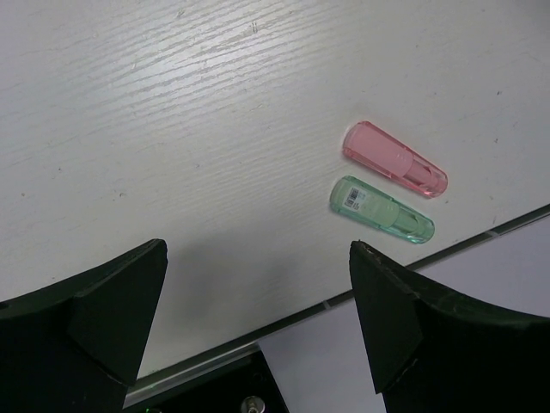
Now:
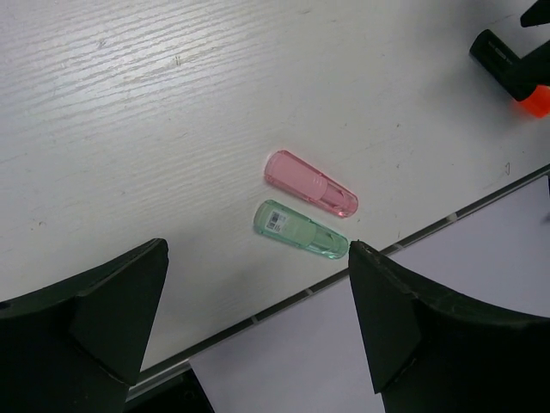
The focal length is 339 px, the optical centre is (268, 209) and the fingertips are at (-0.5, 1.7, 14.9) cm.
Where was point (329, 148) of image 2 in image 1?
[415, 120]
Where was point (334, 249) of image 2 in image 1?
[418, 232]
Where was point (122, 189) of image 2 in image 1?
[197, 162]
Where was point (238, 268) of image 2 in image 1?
[312, 248]
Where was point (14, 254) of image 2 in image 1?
[97, 223]
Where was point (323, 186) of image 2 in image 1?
[408, 162]
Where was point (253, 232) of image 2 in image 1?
[329, 210]
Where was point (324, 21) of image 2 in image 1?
out of view
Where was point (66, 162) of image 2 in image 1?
[145, 134]
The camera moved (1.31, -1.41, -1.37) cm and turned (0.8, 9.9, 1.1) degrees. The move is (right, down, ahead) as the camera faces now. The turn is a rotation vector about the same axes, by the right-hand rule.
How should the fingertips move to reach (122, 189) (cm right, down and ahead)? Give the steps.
Match in image 1: (197, 162)
Lens distortion: small
Corrected for the turn = (197, 162) rotated by (-0.8, -9.9, -1.1) degrees = (132, 166)
Parallax in y = 166 - 189 = -23 px
Pixels from centre = 166 - 209 = -43 px
Depth = (focal length · move down - pixels from centre · move ahead) / parallax = (339 · (-1.41) - (-43) · (-1.37)) / (-23) = (-477.99 - 58.91) / (-23) = -536.9 / (-23) = 23.3 cm
Right of the camera = (x - centre x) · depth / focal length = (122 - 268) · 23.3 / 339 = -10.0 cm
Down from the camera = (y - centre y) · depth / focal length = (189 - 209) · 23.3 / 339 = -1.4 cm
Offset = (right, down, depth) - fingertips = (-10.0, -1.4, 23.3) - (-0.5, 1.7, 14.9) = (-9.5, -3.1, 8.4) cm
Is that point where the fingertips would close? no
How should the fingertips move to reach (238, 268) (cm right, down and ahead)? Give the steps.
Match in image 1: (312, 248)
Lens distortion: small
Corrected for the turn = (312, 248) rotated by (-0.8, -9.9, -1.1) degrees = (254, 252)
Parallax in x = 254 - 238 = 16 px
Pixels from centre = 254 - 268 = -14 px
Depth = (focal length · move right - pixels from centre · move ahead) / parallax = (339 · 1.31 - (-14) · (-1.37)) / 16 = (444.09 - 19.18) / 16 = 424.91 / 16 = 26.6 cm
Right of the camera = (x - centre x) · depth / focal length = (238 - 268) · 26.6 / 339 = -2.4 cm
Down from the camera = (y - centre y) · depth / focal length = (268 - 209) · 26.6 / 339 = 4.6 cm
Offset = (right, down, depth) - fingertips = (-2.4, 4.6, 26.6) - (-0.5, 1.7, 14.9) = (-1.9, 2.9, 11.7) cm
Is that point where the fingertips would close? no
